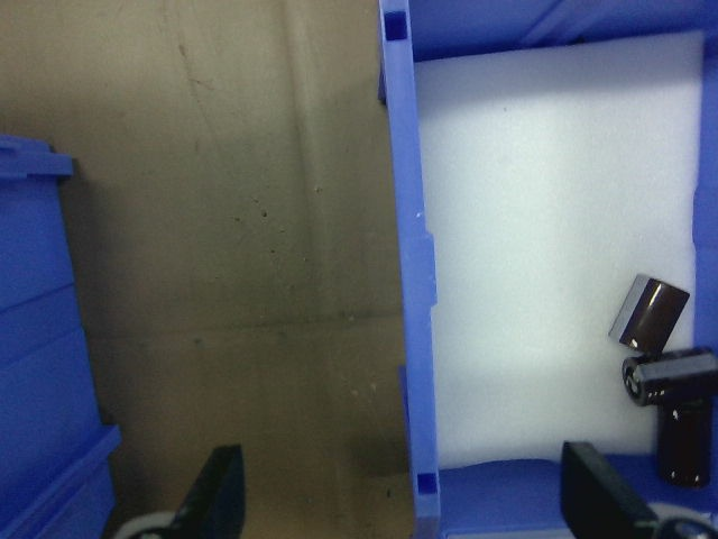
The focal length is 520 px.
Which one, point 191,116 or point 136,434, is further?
point 136,434

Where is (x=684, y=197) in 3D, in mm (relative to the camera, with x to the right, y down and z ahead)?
(198, -44, 318)

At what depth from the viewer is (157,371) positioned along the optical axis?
0.37 metres

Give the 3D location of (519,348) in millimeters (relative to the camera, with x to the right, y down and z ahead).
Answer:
(102, 52, 338)

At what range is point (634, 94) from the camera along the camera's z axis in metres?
0.31

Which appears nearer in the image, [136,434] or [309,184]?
[309,184]

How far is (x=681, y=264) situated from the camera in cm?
32.5

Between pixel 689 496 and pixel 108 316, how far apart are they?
0.39 meters

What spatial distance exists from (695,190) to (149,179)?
1.137 ft

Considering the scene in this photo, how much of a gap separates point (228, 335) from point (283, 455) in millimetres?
97

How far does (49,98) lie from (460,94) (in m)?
0.27

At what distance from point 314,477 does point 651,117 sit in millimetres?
327

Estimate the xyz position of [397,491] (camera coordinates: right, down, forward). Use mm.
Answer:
(25, 162, 377)

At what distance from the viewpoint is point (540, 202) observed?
0.32m

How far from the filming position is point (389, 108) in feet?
0.66

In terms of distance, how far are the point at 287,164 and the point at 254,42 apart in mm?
79

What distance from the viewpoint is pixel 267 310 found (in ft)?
1.17

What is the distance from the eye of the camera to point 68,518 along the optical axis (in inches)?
12.45

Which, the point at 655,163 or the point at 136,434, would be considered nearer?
the point at 655,163

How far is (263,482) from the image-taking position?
0.38 meters

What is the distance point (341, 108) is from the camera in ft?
1.10
